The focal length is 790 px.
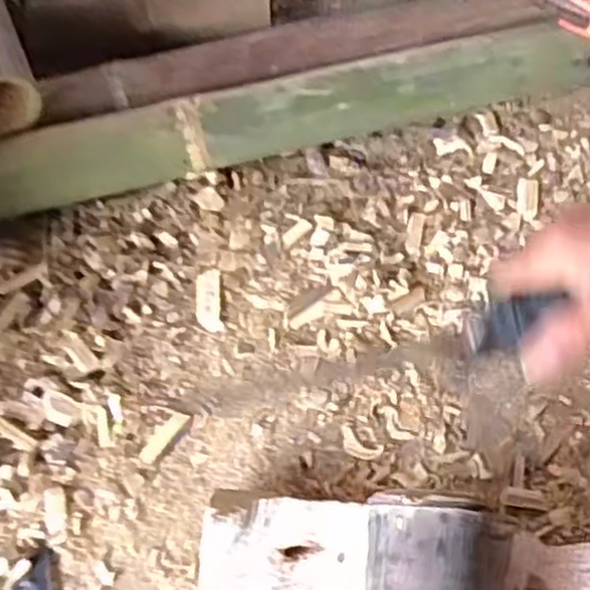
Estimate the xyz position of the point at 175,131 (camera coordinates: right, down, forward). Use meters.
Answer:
(-0.095, -0.131, 0.663)

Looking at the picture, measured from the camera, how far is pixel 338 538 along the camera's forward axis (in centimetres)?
51.0

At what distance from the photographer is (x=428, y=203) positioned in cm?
66.6

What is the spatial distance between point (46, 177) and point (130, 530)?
294 mm

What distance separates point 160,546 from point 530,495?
26.4 cm

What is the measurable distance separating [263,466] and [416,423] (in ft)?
0.38

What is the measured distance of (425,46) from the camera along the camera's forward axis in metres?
0.68

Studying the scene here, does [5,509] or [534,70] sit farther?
[534,70]

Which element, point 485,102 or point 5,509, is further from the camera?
point 485,102

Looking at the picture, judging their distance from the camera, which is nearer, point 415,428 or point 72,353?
point 415,428

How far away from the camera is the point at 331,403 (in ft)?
1.93

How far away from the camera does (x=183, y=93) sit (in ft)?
2.26

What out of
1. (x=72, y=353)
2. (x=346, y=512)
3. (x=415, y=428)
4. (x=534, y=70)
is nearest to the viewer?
(x=346, y=512)

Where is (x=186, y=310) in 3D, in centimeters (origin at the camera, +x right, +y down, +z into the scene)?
(-8.6, 1.4, 64.3)

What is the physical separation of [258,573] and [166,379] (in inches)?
6.91

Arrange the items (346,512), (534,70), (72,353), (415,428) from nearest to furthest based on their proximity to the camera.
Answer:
(346,512) → (415,428) → (72,353) → (534,70)

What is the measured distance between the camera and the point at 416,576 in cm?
40.7

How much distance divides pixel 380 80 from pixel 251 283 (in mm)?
201

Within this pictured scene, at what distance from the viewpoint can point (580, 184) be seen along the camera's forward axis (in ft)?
2.16

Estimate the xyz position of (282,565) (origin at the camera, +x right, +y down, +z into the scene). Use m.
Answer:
(-0.008, 0.178, 0.506)

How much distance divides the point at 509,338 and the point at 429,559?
127 mm

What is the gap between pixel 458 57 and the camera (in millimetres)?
672

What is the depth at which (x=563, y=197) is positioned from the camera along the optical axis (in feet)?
2.15
